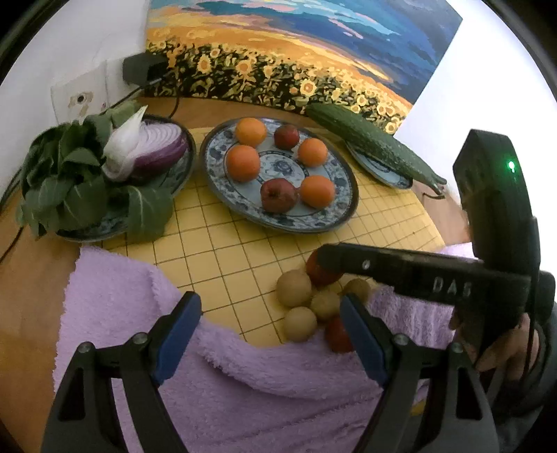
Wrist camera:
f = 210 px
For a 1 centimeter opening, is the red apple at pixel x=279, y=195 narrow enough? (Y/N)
N
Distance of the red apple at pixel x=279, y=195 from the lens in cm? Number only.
17.0
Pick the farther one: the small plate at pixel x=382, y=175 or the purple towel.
small plate
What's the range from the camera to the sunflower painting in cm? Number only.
25.1
